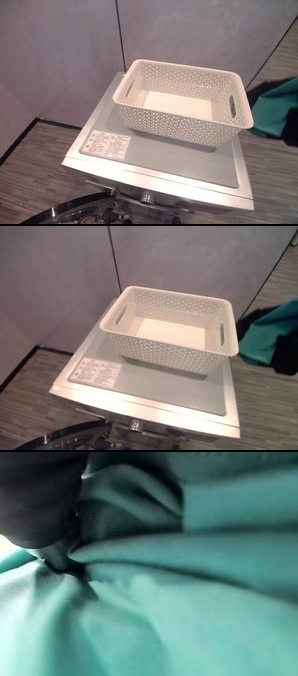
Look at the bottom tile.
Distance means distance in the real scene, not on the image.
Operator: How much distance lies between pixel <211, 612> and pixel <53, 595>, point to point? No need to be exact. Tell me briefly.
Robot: Around 7 centimeters, point to point.
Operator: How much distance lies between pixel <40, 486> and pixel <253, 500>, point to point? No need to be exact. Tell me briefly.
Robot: Around 8 centimeters, point to point.
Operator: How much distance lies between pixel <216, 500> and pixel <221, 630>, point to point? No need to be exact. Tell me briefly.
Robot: Around 5 centimeters, point to point.
